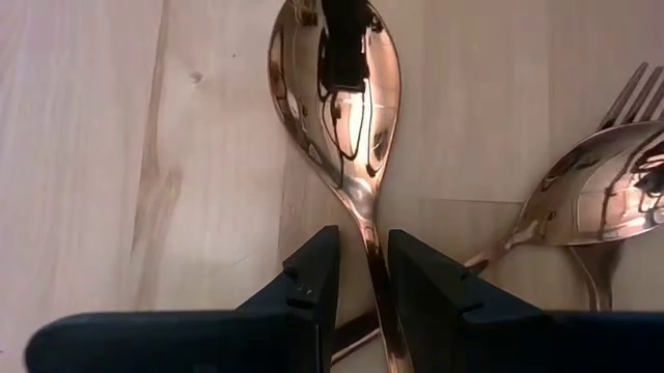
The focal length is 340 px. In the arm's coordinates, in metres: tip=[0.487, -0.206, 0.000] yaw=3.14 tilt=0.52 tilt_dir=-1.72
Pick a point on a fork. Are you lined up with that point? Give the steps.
Fork: at (596, 271)
Going straight down, the gripper lands at: (365, 248)
Offset right in the image ≈ 0.081 m
Offset up in the image ≈ -0.009 m
Image right, in the arm's axes = (cos(yaw), sin(yaw)) = (cos(3.14), sin(3.14)) = (-1.000, 0.002)
Image up, in the arm's axes = (-sin(yaw), cos(yaw)) = (-0.002, -1.000)
Move = offset right × image right + offset up × image up = 0.081 × (-1.000, 0.002) + (-0.009) × (-0.002, -1.000) = (-0.081, 0.009) m
New position = tip + move = (0.487, -0.206) + (-0.081, 0.009) = (0.406, -0.197) m
Distance to move = √((-0.081)² + 0.009²) = 0.081 m
Lined up (within 0.02 m)? 0.081 ≥ 0.02, so no
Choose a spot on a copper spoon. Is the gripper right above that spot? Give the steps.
Copper spoon: at (337, 93)
Going straight down, the gripper lands at: (365, 248)
Offset right in the image ≈ -0.010 m
Offset up in the image ≈ 0.047 m
Image right, in the arm's axes = (cos(yaw), sin(yaw)) = (cos(3.14), sin(3.14)) = (-1.000, 0.002)
Image up, in the arm's axes = (-sin(yaw), cos(yaw)) = (-0.002, -1.000)
Move = offset right × image right + offset up × image up = -0.010 × (-1.000, 0.002) + 0.047 × (-0.002, -1.000) = (0.010, -0.047) m
New position = tip + move = (0.487, -0.206) + (0.010, -0.047) = (0.497, -0.253) m
Distance to move = √(0.010² + (-0.047)²) = 0.048 m
Lined up (within 0.02 m)? 0.048 ≥ 0.02, so no
